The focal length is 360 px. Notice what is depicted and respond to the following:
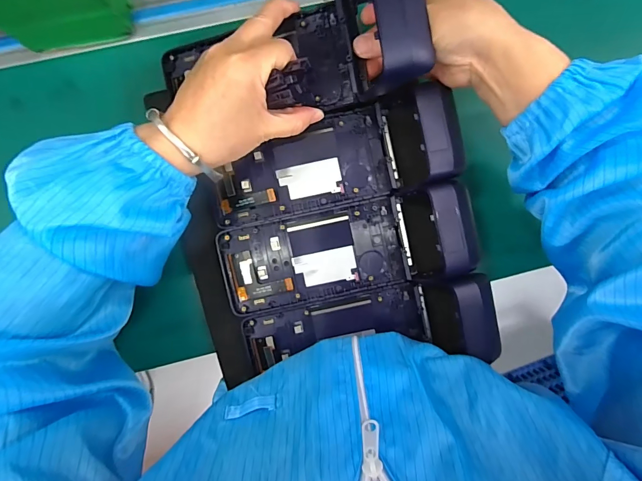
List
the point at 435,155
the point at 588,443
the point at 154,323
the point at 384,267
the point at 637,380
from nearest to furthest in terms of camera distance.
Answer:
the point at 588,443, the point at 637,380, the point at 435,155, the point at 384,267, the point at 154,323

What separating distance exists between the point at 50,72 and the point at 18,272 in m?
0.23

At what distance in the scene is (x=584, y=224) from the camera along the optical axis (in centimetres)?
23.7

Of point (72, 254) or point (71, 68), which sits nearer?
point (72, 254)

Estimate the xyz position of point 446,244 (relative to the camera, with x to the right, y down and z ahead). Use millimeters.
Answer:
(103, 4, 281)

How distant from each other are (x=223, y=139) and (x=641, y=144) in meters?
0.26

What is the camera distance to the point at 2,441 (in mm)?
204

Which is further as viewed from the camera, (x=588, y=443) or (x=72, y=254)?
(x=72, y=254)

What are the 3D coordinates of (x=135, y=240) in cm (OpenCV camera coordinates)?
(-12.7, 0.1, 26.1)

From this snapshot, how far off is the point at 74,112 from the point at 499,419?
0.45 m

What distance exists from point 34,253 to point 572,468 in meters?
0.32

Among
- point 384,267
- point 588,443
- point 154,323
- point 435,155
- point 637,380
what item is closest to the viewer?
point 588,443

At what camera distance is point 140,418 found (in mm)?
301

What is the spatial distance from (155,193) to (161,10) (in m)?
0.21

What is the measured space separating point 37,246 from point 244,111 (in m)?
0.15

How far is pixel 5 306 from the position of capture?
0.23 meters

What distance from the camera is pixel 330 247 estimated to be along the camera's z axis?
0.34 m

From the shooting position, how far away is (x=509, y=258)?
1.125ft

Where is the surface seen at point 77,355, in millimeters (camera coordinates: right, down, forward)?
(-188, 91, 297)

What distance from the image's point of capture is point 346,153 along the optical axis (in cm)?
33.0

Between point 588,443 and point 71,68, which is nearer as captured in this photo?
point 588,443

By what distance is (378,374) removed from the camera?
0.25 meters

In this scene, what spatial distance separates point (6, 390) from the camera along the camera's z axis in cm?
20.7
